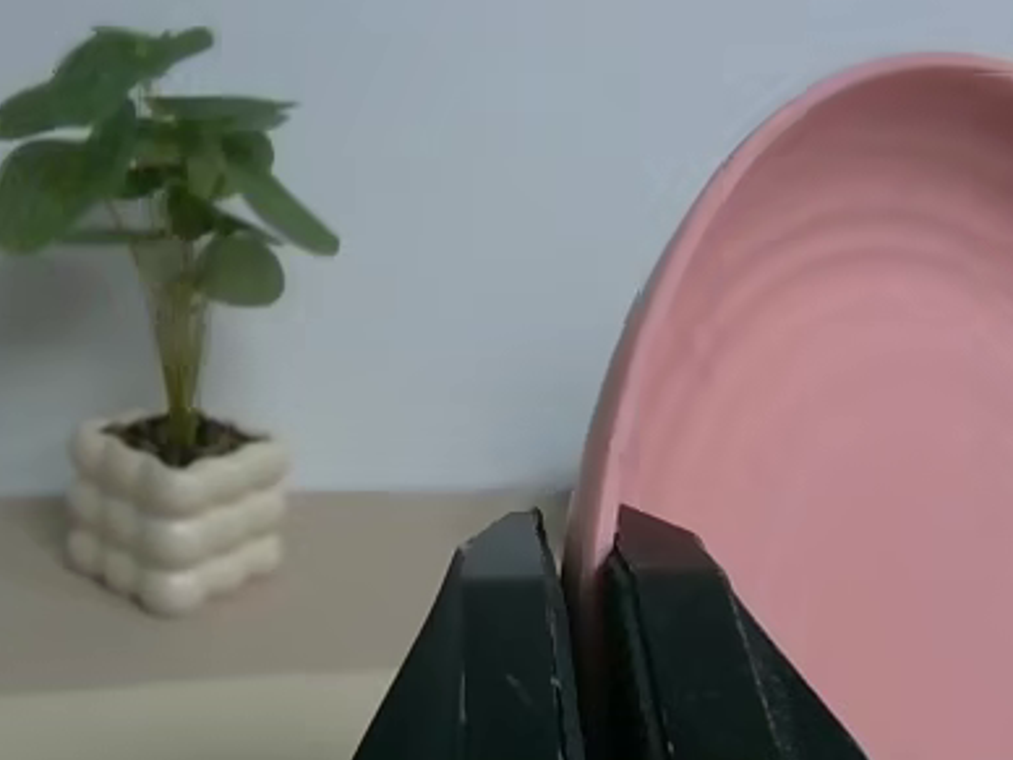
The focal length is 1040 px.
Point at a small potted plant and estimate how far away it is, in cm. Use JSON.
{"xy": [121, 163], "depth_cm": 43.2}
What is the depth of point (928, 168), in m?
0.154
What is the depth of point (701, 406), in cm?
12.7
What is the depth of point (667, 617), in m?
0.074
